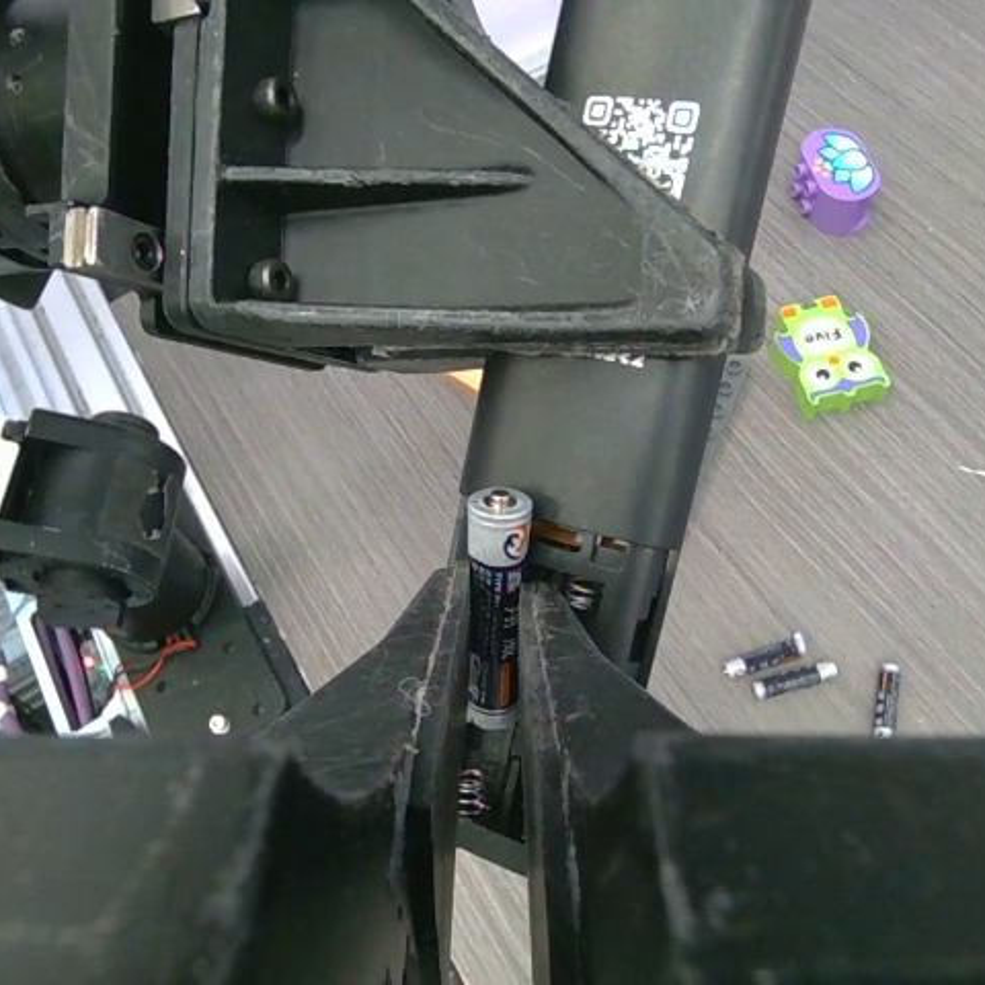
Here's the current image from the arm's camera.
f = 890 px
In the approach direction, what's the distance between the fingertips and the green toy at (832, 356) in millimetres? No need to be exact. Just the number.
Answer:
304
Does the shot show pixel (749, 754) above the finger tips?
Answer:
no
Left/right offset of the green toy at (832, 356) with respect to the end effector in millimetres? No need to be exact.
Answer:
187 right
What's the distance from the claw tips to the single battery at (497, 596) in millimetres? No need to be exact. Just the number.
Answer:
13
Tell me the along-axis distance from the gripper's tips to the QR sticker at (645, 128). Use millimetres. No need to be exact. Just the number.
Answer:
46
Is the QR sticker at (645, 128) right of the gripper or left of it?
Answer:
right
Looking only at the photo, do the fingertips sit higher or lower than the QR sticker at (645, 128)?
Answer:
lower
